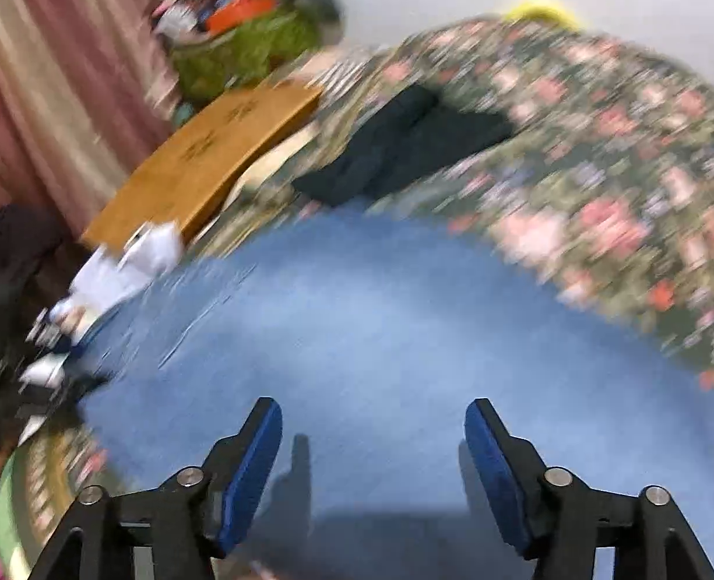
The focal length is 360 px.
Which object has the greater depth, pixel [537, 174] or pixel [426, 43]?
Pixel [426, 43]
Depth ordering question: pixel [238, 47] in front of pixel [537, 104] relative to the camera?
No
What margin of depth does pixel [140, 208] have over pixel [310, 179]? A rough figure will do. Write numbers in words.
One hundred sixteen millimetres
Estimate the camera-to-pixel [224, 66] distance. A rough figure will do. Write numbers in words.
One thousand two hundred forty-four millimetres
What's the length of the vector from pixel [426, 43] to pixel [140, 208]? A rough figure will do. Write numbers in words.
Six hundred sixteen millimetres
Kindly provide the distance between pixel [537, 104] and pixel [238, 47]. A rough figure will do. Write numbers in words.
One thousand two hundred thirteen millimetres
